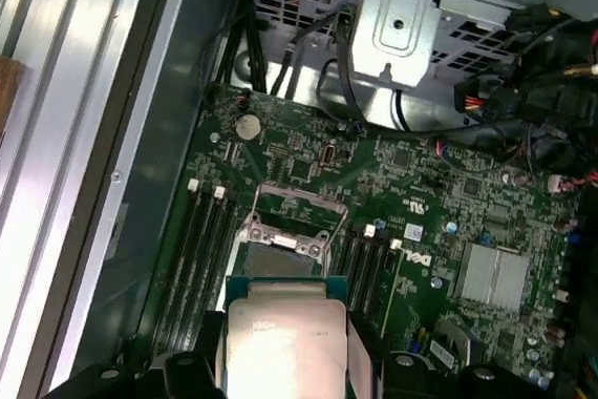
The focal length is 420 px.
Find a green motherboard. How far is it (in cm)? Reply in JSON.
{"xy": [458, 228], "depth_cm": 32.0}
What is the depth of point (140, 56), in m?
0.182
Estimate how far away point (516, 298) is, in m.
0.304
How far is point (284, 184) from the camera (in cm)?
32.5
